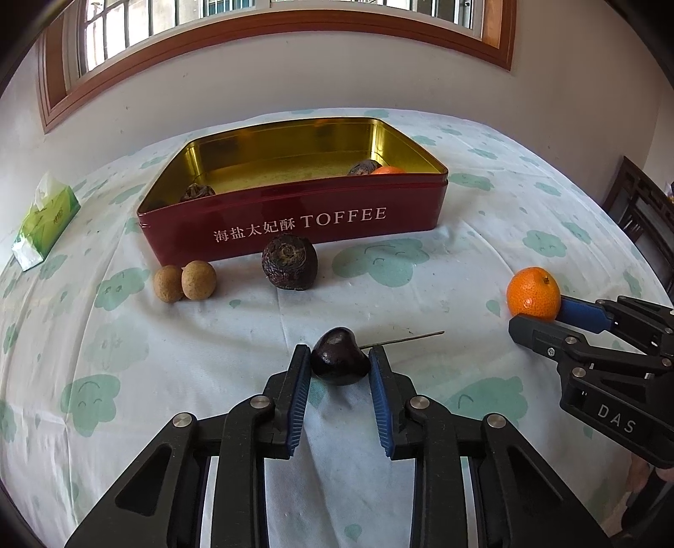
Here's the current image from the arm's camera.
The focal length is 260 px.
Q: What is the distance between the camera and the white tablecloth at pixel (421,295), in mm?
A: That's 158 millimeters.
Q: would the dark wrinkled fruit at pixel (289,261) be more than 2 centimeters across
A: yes
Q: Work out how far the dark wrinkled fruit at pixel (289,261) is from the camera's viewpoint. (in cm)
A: Maybe 14.9 centimeters.
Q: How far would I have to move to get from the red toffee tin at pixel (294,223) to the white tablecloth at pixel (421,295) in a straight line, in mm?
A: Roughly 96 millimeters.
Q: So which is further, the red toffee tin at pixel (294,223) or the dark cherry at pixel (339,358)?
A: Looks like the red toffee tin.
